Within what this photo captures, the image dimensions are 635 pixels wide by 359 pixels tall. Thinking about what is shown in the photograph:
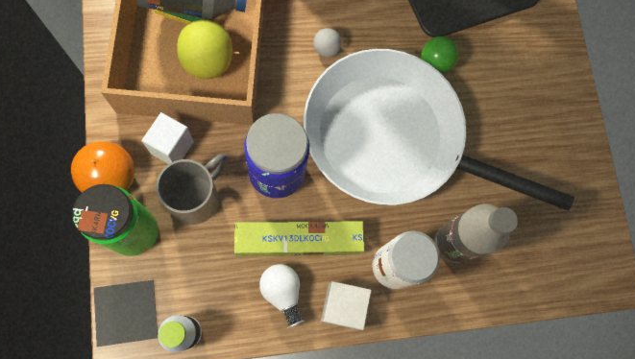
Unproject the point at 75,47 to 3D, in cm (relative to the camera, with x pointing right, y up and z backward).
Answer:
(-79.0, 43.1, -184.9)

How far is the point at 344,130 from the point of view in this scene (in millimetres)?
843

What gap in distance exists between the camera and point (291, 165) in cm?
67.9

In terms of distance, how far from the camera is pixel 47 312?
4.277 ft

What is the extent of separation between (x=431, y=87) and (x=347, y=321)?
14.82 inches

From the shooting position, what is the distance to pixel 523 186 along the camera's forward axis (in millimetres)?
782

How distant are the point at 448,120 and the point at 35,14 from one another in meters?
1.129

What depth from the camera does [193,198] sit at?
0.799 metres

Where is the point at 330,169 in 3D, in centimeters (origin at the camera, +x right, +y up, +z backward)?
(2.0, 1.5, -81.4)

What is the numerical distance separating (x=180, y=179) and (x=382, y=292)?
1.089ft

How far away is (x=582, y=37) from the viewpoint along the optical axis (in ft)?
3.022

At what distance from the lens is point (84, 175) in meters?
0.729

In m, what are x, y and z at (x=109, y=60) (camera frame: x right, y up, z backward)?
(-0.282, 0.161, -0.766)

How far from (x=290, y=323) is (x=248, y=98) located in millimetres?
311

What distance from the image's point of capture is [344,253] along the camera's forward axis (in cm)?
78.4

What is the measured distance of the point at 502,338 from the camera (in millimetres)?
1716

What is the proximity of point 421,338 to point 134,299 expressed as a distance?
114.7cm

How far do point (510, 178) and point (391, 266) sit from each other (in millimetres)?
240
